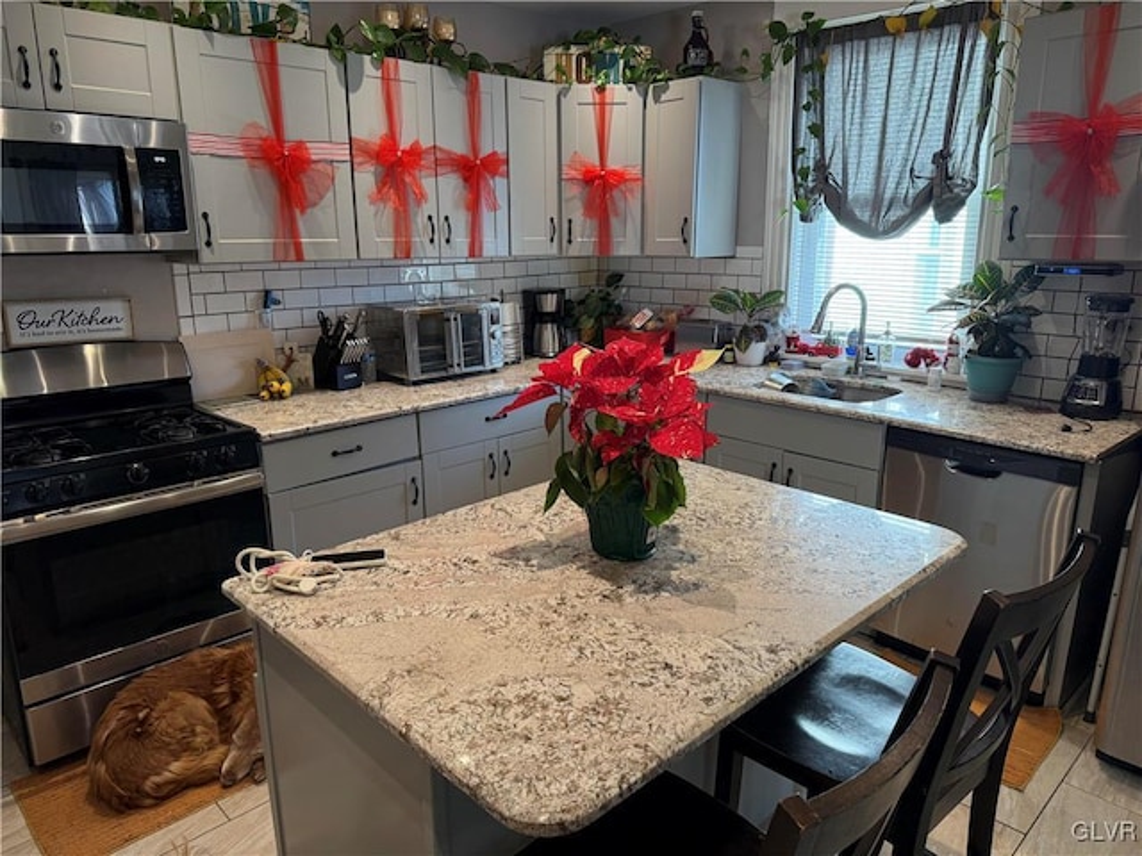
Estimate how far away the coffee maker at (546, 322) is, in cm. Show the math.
Endpoints: (543, 288), (545, 358)
Actual span ≈ 36.5 cm
Apparent span = √((545 - 543)² + (358 - 288)²) = 70 px
Focal length ≈ 800 px
Distance = focal length × actual span / apparent span = 800 × 36.5 / 70 = 417.1 cm
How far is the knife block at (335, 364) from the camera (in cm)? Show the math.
Endpoints: (349, 339), (349, 389)
Actual span ≈ 21.2 cm
Apparent span = 389 - 339 = 50 px
Distance = focal length × actual span / apparent span = 800 × 21.2 / 50 = 339.2 cm
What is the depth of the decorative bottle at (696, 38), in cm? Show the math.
Endpoints: (702, 11), (693, 74)
Actual span ≈ 29.6 cm
Apparent span = √((702 - 693)² + (74 - 11)²) = 64 px
Distance = focal length × actual span / apparent span = 800 × 29.6 / 64 = 370.0 cm
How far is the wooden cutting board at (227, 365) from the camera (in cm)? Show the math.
Endpoints: (180, 341), (276, 341)
Actual span ≈ 38.1 cm
Apparent span = 276 - 180 = 96 px
Distance = focal length × actual span / apparent span = 800 × 38.1 / 96 = 317.5 cm
